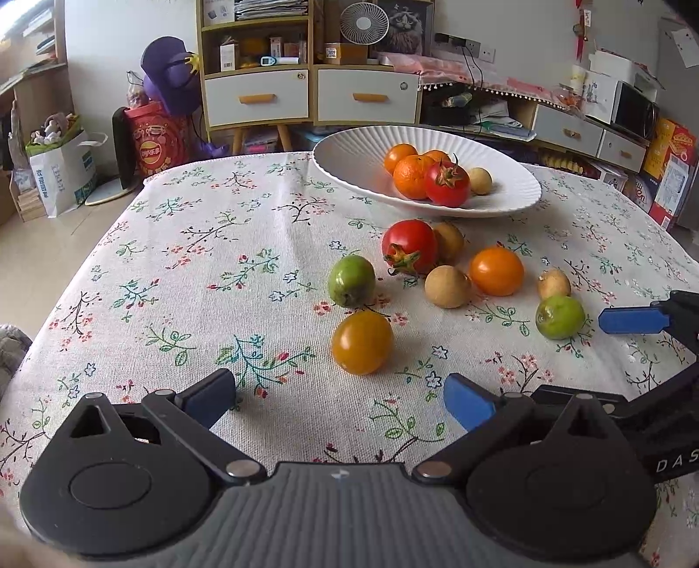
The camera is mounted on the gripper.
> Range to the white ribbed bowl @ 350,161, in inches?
11.5 in
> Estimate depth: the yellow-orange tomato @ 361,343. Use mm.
145 mm
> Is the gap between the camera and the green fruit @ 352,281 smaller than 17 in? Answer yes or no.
yes
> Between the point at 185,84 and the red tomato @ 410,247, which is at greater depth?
the point at 185,84
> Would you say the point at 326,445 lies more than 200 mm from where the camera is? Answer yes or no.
no
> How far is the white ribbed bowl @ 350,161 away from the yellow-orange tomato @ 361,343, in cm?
21.0 cm
